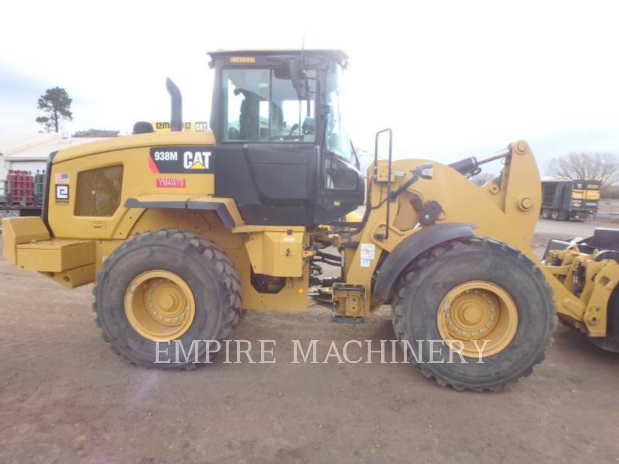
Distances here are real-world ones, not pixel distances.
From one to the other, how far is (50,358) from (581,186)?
30674 millimetres

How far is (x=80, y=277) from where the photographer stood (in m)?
4.20

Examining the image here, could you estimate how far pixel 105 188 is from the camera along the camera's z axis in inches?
167

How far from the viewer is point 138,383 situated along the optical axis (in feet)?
11.5

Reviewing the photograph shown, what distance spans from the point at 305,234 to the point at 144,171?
5.64 feet

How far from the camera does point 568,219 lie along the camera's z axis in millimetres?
27859

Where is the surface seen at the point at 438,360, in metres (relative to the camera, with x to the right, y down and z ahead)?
(1.10, 1.09, 3.48)

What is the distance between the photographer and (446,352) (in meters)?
3.48

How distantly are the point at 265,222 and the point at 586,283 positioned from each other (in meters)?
3.03

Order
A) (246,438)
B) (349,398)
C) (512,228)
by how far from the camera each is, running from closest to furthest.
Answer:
(246,438)
(349,398)
(512,228)

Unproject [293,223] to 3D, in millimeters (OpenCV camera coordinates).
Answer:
(-152, -86, 3977)

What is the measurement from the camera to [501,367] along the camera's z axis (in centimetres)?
341

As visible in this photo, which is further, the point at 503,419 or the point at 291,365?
the point at 291,365

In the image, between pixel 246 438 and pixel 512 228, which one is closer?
pixel 246 438

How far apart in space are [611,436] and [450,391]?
110 centimetres

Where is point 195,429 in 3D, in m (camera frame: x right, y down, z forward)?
(-0.80, 1.39, 2.89)

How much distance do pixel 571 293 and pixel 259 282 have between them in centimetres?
302

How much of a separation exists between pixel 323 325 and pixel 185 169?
243 centimetres

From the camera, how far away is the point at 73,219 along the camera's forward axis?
4.32 meters

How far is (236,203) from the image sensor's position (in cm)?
395

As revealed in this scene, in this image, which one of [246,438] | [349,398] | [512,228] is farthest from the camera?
[512,228]

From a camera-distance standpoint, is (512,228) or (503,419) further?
(512,228)

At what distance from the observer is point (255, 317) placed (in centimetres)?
523
